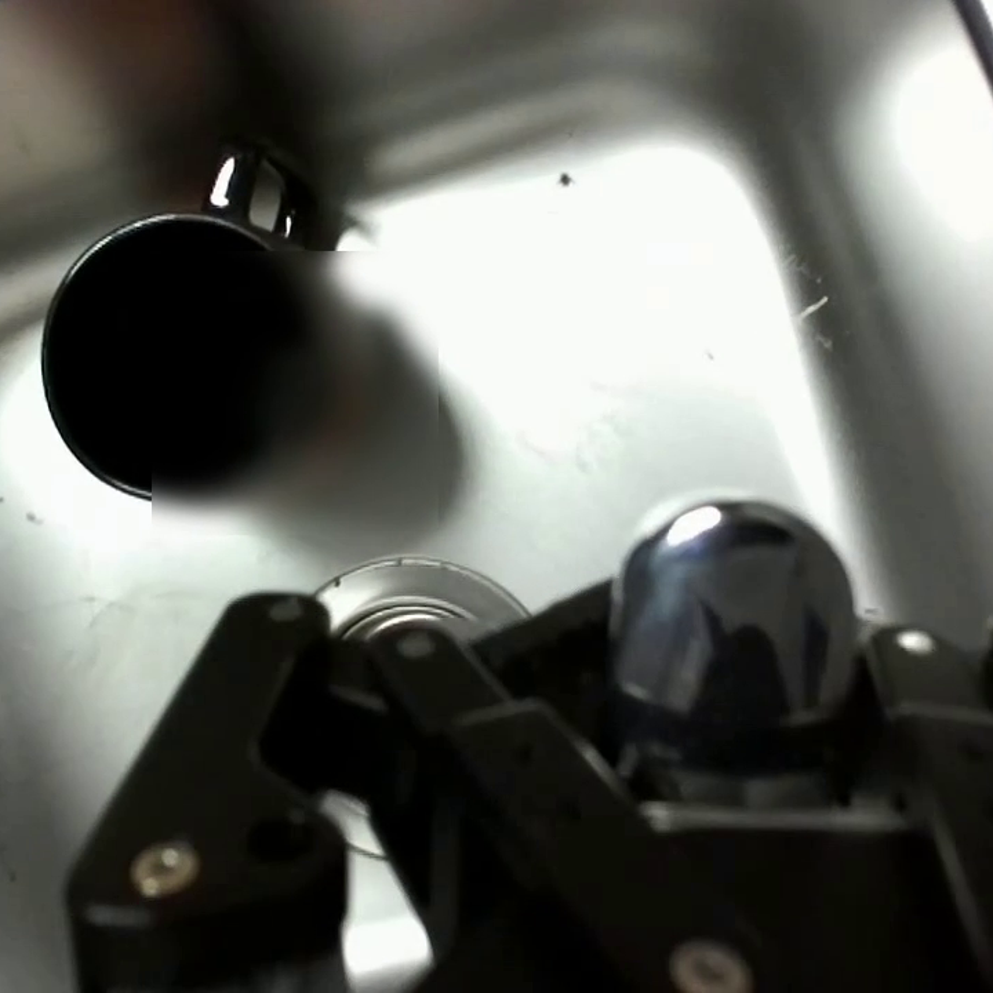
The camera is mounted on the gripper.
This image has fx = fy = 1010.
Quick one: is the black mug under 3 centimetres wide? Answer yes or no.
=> no
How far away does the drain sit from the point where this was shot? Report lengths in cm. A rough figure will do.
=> roughly 40 centimetres
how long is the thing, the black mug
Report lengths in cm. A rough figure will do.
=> roughly 12 centimetres
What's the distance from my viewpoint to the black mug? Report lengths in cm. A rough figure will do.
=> roughly 31 centimetres
